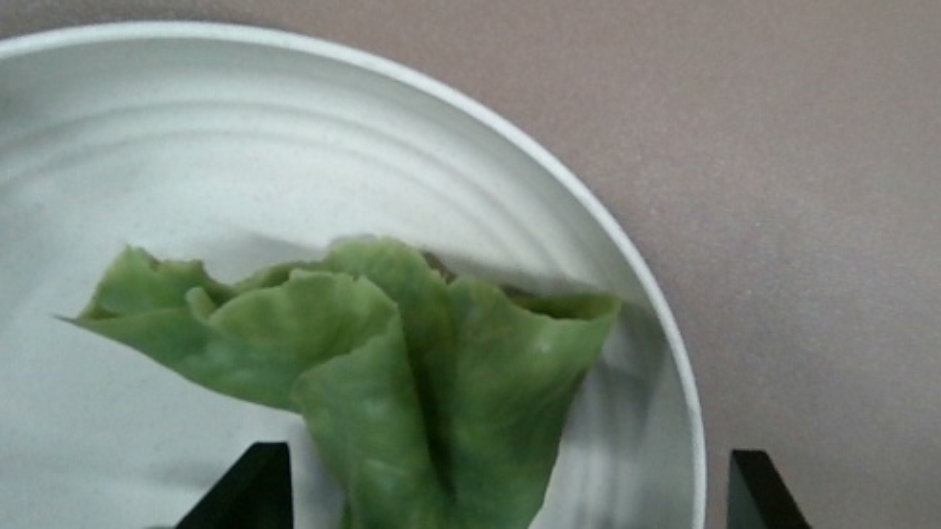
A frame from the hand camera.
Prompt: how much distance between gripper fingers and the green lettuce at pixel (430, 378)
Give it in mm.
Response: 37

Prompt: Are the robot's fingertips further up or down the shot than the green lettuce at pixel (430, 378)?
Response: down

